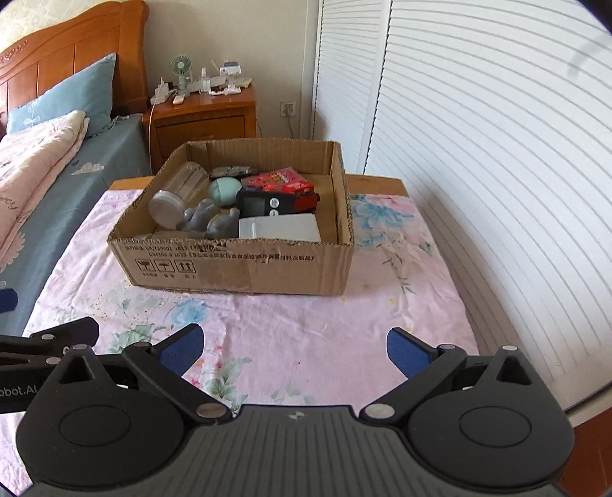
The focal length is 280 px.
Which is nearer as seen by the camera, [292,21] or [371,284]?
[371,284]

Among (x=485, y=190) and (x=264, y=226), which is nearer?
(x=264, y=226)

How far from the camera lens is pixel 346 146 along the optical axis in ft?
3.338

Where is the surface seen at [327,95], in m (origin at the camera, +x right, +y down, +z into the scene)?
(0.141, -0.759, 1.132)

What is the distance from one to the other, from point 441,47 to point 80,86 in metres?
1.274

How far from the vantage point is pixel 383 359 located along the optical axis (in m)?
0.254

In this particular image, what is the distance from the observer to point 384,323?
281mm

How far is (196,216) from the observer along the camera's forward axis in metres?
0.306

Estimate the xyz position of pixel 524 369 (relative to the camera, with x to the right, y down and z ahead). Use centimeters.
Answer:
(7.2, 3.4, 6.4)

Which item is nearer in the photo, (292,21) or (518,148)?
(518,148)

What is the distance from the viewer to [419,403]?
0.060 m

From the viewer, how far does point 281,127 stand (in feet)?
4.849

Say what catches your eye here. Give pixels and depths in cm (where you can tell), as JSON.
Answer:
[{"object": "cardboard box", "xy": [237, 263], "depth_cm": 26.5}, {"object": "black timer", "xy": [264, 204], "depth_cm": 32.7}, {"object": "pink floral cloth", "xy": [290, 337], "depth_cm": 27.2}, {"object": "clear jar", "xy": [176, 190]}, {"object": "white container", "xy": [279, 227], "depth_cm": 29.5}]

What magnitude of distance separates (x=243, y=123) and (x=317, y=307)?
1.001 metres

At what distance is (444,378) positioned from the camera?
0.069 metres

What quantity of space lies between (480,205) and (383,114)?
1.299 ft

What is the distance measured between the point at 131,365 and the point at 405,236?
14.45 inches

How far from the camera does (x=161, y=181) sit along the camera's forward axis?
0.354m
